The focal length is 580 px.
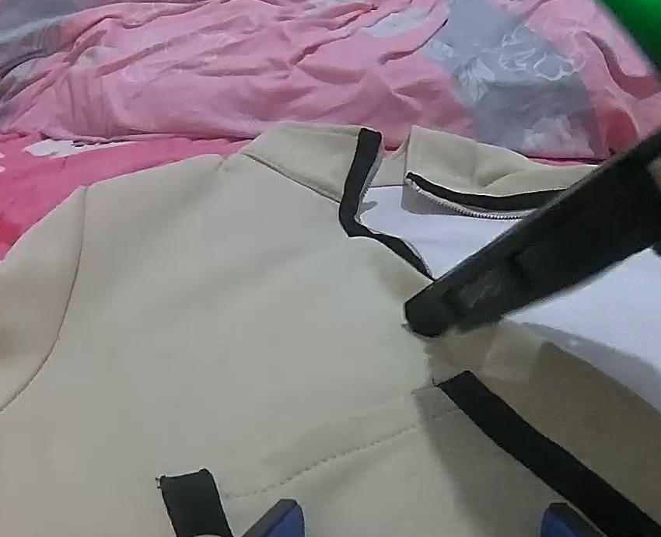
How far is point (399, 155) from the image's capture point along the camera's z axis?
486mm

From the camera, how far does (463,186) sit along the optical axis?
0.434 meters

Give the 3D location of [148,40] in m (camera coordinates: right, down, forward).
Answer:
(-0.233, -0.294, 0.671)

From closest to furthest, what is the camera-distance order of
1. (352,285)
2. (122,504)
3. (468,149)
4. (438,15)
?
(122,504)
(352,285)
(468,149)
(438,15)

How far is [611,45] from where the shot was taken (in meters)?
0.583

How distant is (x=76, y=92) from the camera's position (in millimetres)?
637

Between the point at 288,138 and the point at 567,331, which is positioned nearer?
the point at 567,331

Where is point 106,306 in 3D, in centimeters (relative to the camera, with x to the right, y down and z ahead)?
(-9.5, 1.3, 23.4)

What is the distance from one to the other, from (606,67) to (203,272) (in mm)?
523

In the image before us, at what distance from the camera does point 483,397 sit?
18.9 cm

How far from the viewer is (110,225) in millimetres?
263

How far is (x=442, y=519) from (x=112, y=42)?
0.709 meters

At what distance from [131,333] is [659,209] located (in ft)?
0.626

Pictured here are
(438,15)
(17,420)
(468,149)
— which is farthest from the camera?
(438,15)

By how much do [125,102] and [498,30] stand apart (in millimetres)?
424

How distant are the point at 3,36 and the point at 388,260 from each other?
0.717 m

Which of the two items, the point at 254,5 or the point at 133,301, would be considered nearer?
the point at 133,301

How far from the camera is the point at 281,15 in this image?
67.0cm

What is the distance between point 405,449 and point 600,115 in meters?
0.526

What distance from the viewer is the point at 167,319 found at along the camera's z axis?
0.236 m

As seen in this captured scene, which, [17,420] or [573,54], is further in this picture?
[573,54]

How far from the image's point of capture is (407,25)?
0.674 metres

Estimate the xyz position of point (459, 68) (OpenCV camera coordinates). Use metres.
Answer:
(0.125, -0.211, 0.569)
